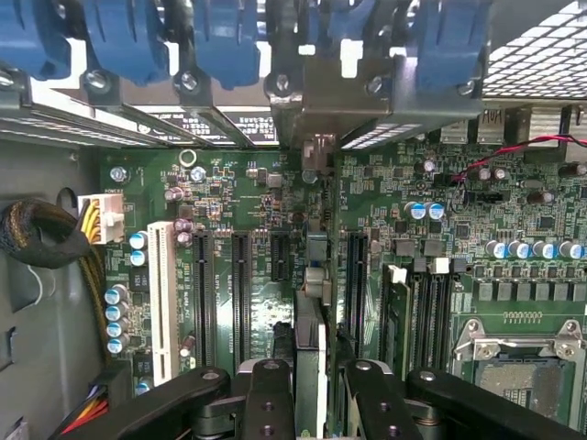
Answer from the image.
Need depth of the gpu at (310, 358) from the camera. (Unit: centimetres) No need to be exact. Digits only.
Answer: 12
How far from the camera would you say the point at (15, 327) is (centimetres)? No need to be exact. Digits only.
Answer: 14
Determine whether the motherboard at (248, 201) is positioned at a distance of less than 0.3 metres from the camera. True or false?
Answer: True.
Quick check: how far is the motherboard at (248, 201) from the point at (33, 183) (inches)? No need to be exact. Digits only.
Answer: 4
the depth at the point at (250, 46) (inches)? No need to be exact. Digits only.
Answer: 3
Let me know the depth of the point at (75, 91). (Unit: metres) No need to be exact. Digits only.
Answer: 0.08
